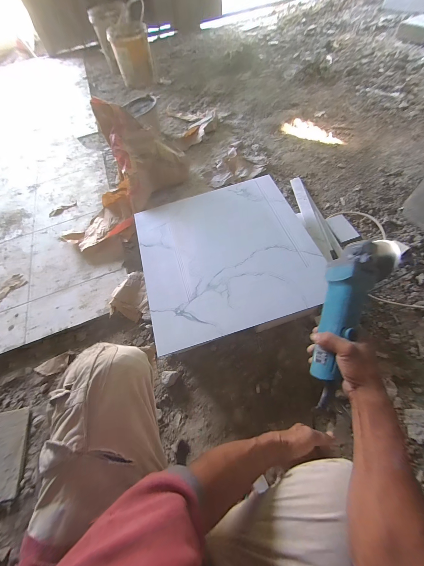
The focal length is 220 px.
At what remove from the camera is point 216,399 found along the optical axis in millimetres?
675

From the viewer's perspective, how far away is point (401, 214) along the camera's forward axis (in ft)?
3.105

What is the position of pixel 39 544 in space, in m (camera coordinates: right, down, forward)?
(-0.214, 0.324, 0.269)

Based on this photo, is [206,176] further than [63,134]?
No

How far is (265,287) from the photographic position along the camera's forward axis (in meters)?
0.702

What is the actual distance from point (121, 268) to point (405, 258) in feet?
3.552

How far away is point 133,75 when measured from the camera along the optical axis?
1.782 metres

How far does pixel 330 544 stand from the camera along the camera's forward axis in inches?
11.50

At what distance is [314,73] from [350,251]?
210.4cm

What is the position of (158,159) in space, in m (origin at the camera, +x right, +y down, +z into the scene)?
(-0.255, -0.588, 1.035)

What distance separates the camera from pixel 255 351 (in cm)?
71.6

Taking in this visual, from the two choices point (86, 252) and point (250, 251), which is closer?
point (250, 251)

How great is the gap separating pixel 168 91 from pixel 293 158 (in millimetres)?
1265

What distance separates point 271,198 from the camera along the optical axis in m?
0.861

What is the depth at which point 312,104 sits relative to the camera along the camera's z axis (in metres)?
1.471

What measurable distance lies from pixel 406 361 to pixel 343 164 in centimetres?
99.1

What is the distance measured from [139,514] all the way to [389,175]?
147.7 cm

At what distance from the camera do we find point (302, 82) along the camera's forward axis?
1.669 meters

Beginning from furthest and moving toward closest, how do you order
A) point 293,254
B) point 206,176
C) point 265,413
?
point 206,176 > point 293,254 > point 265,413

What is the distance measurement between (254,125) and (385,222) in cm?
102.2

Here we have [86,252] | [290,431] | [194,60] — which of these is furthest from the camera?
[194,60]

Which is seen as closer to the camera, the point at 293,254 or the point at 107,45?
the point at 293,254

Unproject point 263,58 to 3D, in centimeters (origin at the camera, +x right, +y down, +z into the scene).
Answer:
(47.5, -206.0, 199.5)
